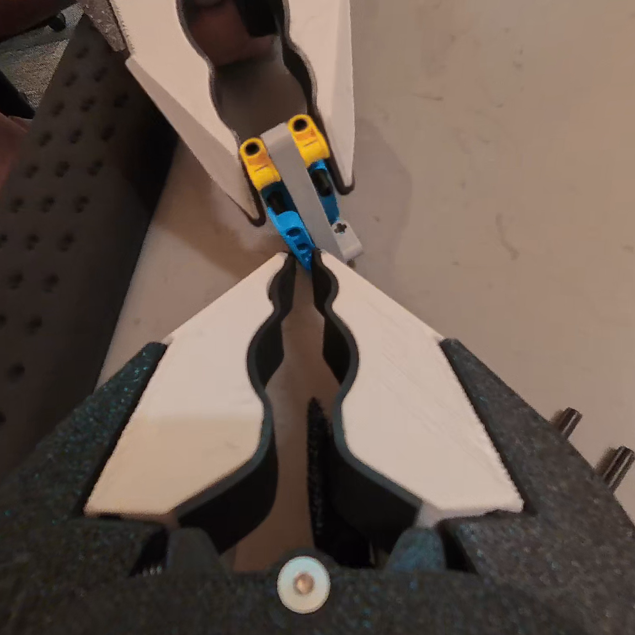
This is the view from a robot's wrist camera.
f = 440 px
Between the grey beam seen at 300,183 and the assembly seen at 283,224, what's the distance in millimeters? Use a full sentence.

The grey beam seen at 300,183 and the assembly seen at 283,224 are 14 millimetres apart.

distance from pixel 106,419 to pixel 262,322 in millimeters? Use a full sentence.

Pixel 106,419 and pixel 262,322 sit about 37 millimetres from each other.

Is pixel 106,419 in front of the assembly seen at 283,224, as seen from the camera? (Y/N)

Y

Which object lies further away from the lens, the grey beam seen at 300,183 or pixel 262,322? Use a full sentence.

Seen from the camera, of the grey beam seen at 300,183 and pixel 262,322 the further one is the grey beam seen at 300,183.

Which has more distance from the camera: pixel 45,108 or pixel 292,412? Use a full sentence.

Of pixel 292,412 and pixel 45,108, the one sitting further away is pixel 45,108.

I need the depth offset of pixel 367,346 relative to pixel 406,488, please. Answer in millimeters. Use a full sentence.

How much farther pixel 367,346 is than pixel 406,488 from the camera: 27 millimetres.

